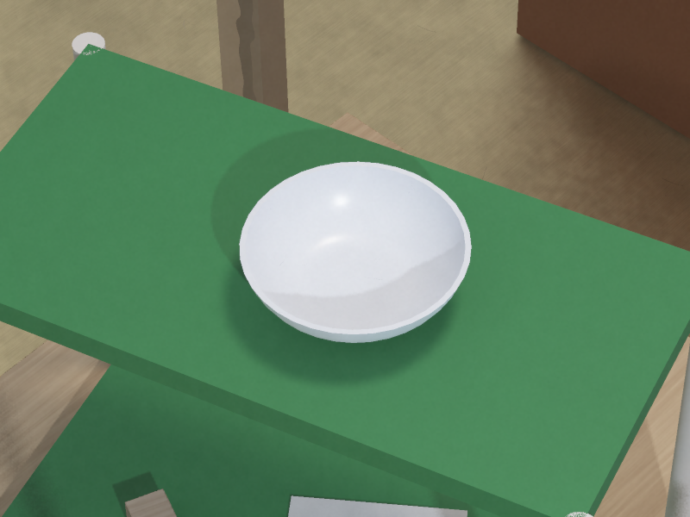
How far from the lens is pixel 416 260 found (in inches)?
50.50

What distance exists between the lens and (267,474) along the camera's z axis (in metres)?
1.535

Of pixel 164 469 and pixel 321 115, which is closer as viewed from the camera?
pixel 164 469

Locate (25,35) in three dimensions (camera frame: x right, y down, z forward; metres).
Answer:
(-0.383, -0.267, 2.929)

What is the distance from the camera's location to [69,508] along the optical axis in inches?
59.81

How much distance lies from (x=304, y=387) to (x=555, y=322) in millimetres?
135

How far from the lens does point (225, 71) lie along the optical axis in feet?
8.119

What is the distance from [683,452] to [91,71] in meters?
0.402

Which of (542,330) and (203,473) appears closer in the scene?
(542,330)

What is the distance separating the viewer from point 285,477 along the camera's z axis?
1533 millimetres

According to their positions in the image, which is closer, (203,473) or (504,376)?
(504,376)

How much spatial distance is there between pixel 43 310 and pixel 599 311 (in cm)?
28.9

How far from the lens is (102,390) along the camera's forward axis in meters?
1.581

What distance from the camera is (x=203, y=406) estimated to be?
157.1 cm

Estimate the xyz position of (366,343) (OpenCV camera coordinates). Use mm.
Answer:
(11, 44, 1254)

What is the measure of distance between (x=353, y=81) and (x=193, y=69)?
190mm

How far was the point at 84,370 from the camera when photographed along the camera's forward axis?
1612mm
